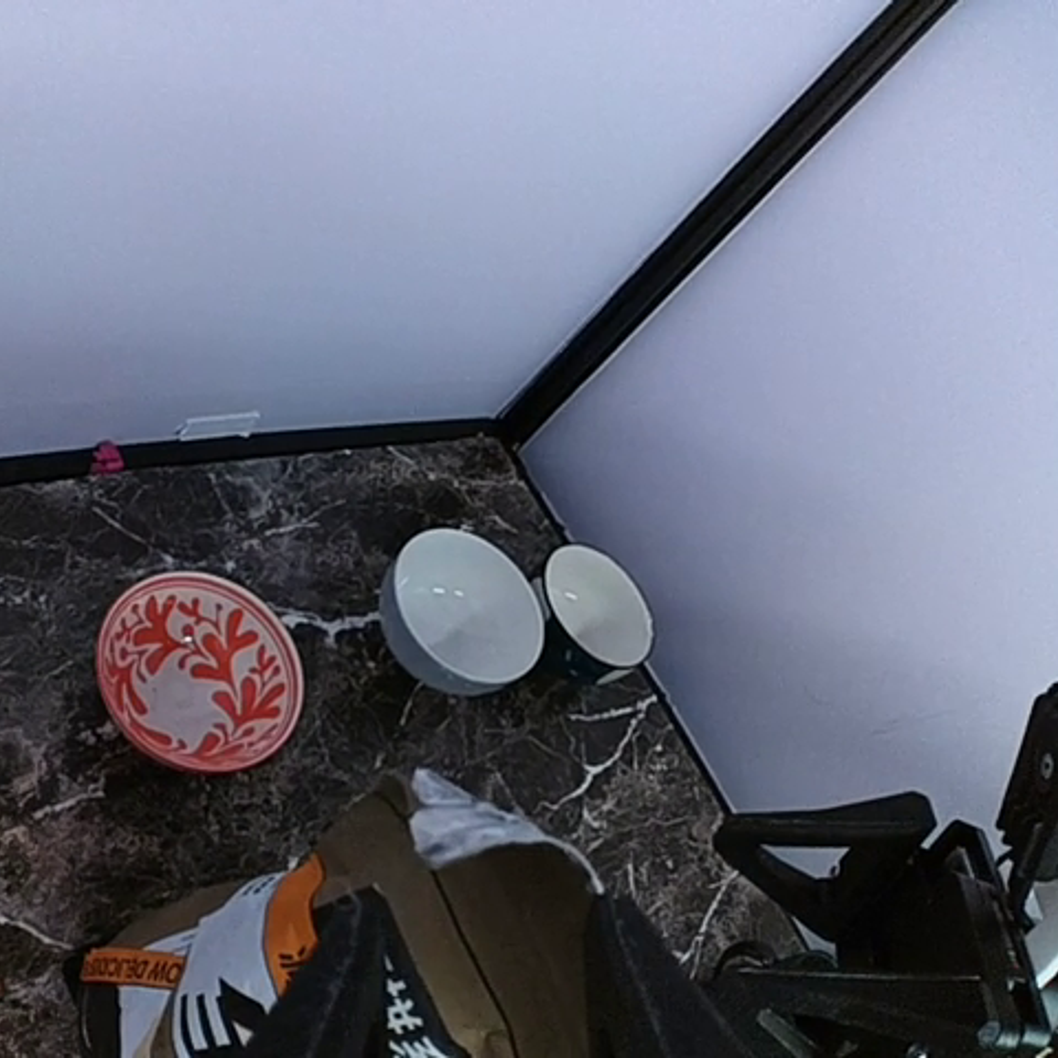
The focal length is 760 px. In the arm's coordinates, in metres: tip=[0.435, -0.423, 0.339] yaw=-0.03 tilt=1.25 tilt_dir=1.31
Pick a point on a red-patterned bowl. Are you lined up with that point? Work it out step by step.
Red-patterned bowl: pixel (197, 660)
Going straight down, the gripper lands at: (115, 1023)
Error right in the picture ≈ 0.002 m
Error up in the picture ≈ 0.208 m
Picture right, in the arm's axes = (cos(yaw), sin(yaw)) = (cos(-0.03), sin(-0.03)) = (1.000, -0.030)
Picture up, in the arm's axes = (-sin(yaw), cos(yaw)) = (0.030, 1.000)
Move = error right × picture right + error up × picture up = 0.002 × (1.000, -0.030) + 0.208 × (0.030, 1.000) = (0.008, 0.208) m
New position = tip + move = (0.435, -0.423) + (0.008, 0.208) = (0.443, -0.215) m
Distance to move = √(0.008² + 0.208²) = 0.208 m
Lined up (within 0.02 m)? 0.208 ≥ 0.02, so no
